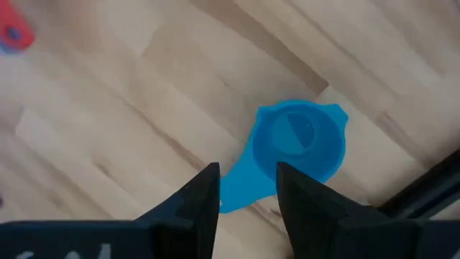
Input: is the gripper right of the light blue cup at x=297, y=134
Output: no
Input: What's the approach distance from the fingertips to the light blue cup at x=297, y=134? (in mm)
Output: Approx. 102 mm.
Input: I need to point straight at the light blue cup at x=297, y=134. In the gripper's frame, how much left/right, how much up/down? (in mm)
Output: Right by 52 mm, down by 21 mm.
